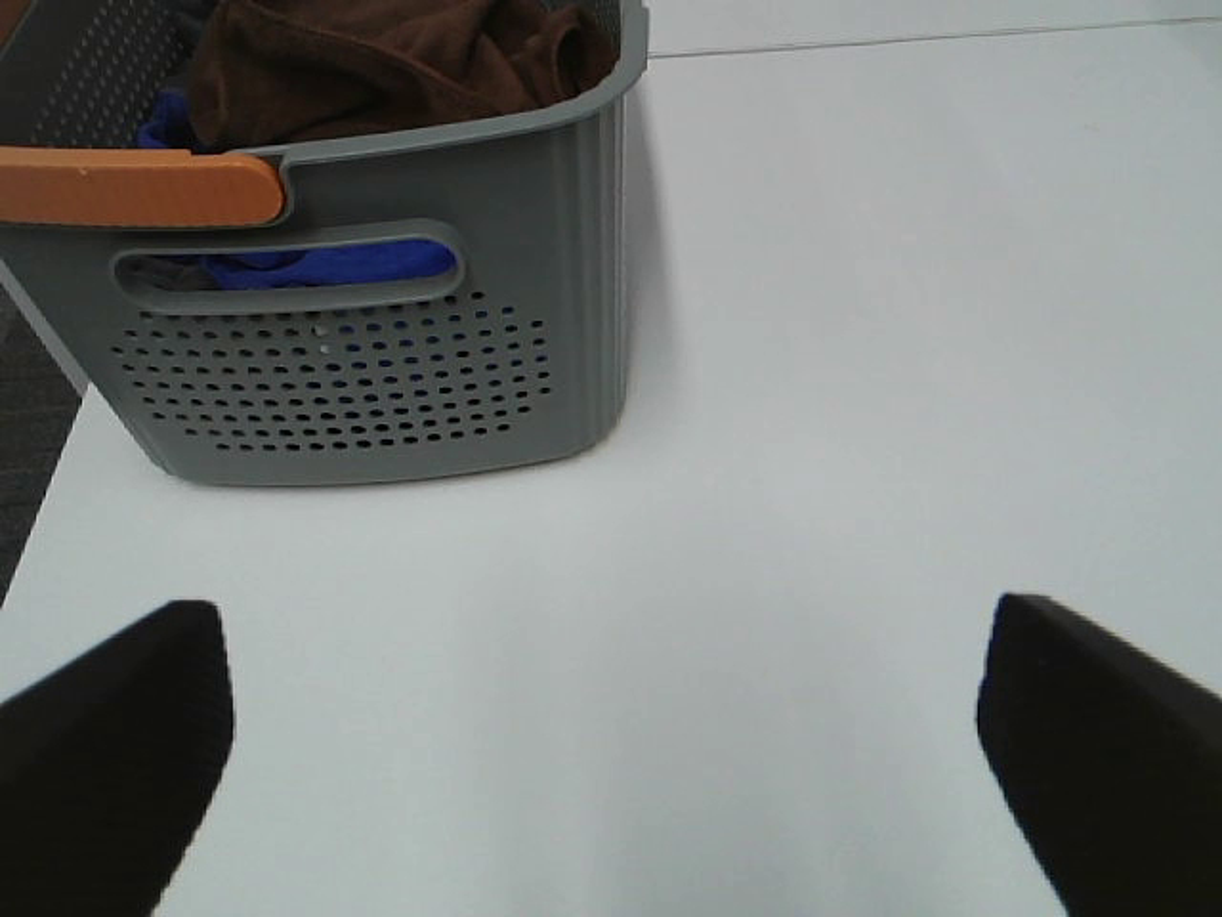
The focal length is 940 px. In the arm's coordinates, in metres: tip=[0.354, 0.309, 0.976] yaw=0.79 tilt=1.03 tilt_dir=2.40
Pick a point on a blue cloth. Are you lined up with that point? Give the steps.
Blue cloth: at (361, 255)
Going straight down, the gripper lands: below the picture
Offset right in the picture ≈ -0.091 m
Offset up in the picture ≈ 0.201 m
Picture right, in the arm's axes = (cos(yaw), sin(yaw)) = (cos(0.79), sin(0.79)) = (0.704, 0.710)
Picture up, in the arm's axes = (-sin(yaw), cos(yaw)) = (-0.710, 0.704)
Move = offset right × picture right + offset up × picture up = -0.091 × (0.704, 0.710) + 0.201 × (-0.710, 0.704) = (-0.207, 0.077) m
New position = tip + move = (0.354, 0.309) + (-0.207, 0.077) = (0.147, 0.386) m
Length of the move = √((-0.207)² + 0.077²) = 0.221 m
Lined up (within 0.02 m)? 0.221 ≥ 0.02, so no
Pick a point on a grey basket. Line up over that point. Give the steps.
Grey basket: at (361, 362)
Going straight down, the gripper lands: below the picture
Offset right in the picture ≈ -0.103 m
Offset up in the picture ≈ 0.196 m
Picture right, in the arm's axes = (cos(yaw), sin(yaw)) = (cos(0.79), sin(0.79)) = (0.704, 0.710)
Picture up, in the arm's axes = (-sin(yaw), cos(yaw)) = (-0.710, 0.704)
Move = offset right × picture right + offset up × picture up = -0.103 × (0.704, 0.710) + 0.196 × (-0.710, 0.704) = (-0.212, 0.065) m
New position = tip + move = (0.354, 0.309) + (-0.212, 0.065) = (0.142, 0.374) m
Length of the move = √((-0.212)² + 0.065²) = 0.222 m
Lined up before moving (within 0.02 m)? 0.222 ≥ 0.02, so no
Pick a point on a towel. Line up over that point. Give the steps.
Towel: at (380, 67)
Going straight down, the gripper lands: below the picture
Offset right in the picture ≈ -0.107 m
Offset up in the picture ≈ 0.343 m
Picture right, in the arm's axes = (cos(yaw), sin(yaw)) = (cos(0.79), sin(0.79)) = (0.704, 0.710)
Picture up, in the arm's axes = (-sin(yaw), cos(yaw)) = (-0.710, 0.704)
Move = offset right × picture right + offset up × picture up = -0.107 × (0.704, 0.710) + 0.343 × (-0.710, 0.704) = (-0.319, 0.166) m
New position = tip + move = (0.354, 0.309) + (-0.319, 0.166) = (0.035, 0.475) m
Length of the move = √((-0.319)² + 0.166²) = 0.360 m
Lined up before moving (within 0.02 m)? 0.360 ≥ 0.02, so no
